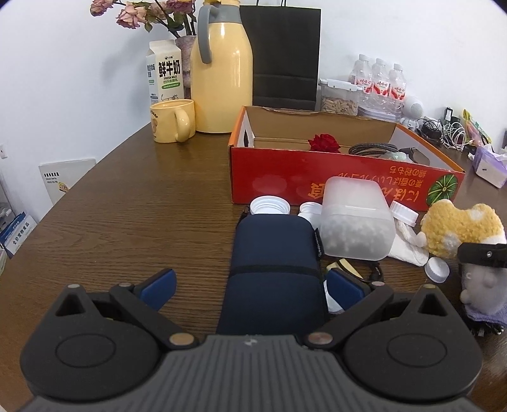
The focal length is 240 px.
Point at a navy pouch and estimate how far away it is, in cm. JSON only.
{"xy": [275, 293], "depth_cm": 14.7}
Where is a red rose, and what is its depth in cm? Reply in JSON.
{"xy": [324, 142], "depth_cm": 37.5}
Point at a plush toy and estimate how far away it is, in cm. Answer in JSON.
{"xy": [447, 226], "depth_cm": 17.5}
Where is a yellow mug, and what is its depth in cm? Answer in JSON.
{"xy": [173, 118], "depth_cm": 41.3}
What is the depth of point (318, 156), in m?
0.228
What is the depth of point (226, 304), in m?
0.146
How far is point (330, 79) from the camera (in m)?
0.617
